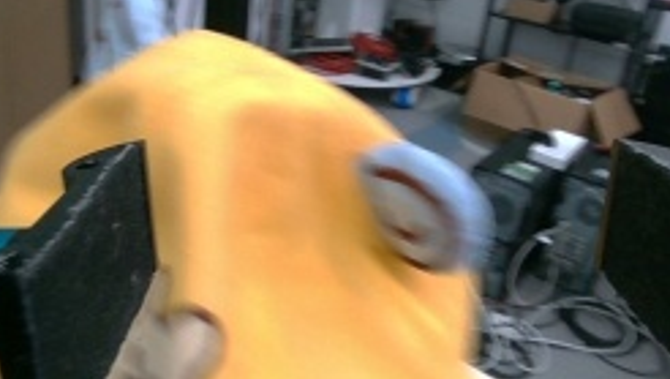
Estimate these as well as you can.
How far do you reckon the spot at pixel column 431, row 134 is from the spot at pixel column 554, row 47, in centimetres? about 97.4 cm
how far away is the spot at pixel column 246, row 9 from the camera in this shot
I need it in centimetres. about 127.9 cm
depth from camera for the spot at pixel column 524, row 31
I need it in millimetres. about 3169 mm
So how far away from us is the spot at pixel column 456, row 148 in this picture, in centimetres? about 254.5 cm
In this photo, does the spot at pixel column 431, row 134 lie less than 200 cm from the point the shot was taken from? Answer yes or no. no
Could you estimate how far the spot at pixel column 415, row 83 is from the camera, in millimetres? about 2910 mm
